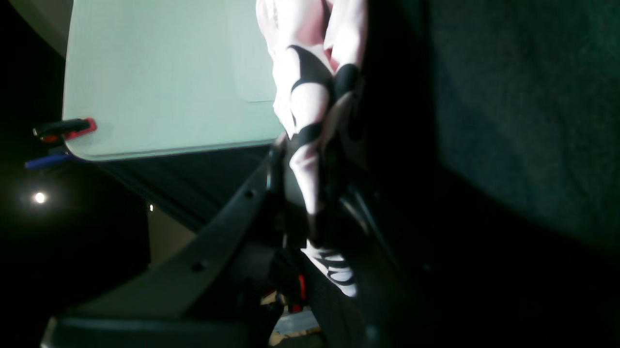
Is the spot at (51, 213) out past 130 centimetres from the camera? Return a boolean.
Answer:
True
which one closer to camera, the spot at (348, 195) or the spot at (7, 125)?
Answer:
The spot at (348, 195)
how far between the spot at (36, 213) and the spot at (27, 231)
Use cm. A rough figure will do. Spell it out.
Answer:
Thirteen centimetres
What's the as-the-crow-flies distance from the spot at (51, 213) to the spot at (7, 125) in cm? A rough figure will do. Spell it out.
Answer:
Sixty-five centimetres
Where along the depth axis is the spot at (177, 310), counting from the camera in cm? A rough figure will do. Spell it out.
Answer:
Five centimetres
